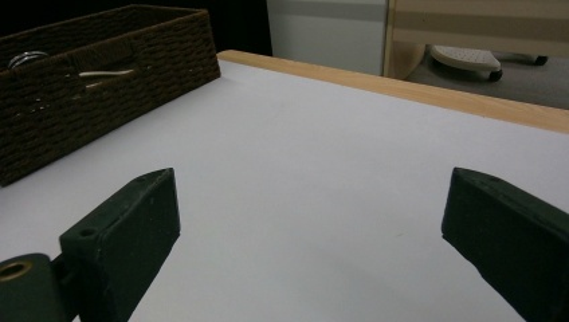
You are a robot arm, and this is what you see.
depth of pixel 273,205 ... 28.8 cm.
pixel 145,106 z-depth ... 47.2 cm.
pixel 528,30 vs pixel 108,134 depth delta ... 64.9 cm.
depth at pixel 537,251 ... 6.3 cm.
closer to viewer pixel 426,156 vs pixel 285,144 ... Pixel 426,156.
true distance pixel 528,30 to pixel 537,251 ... 143.7 cm.
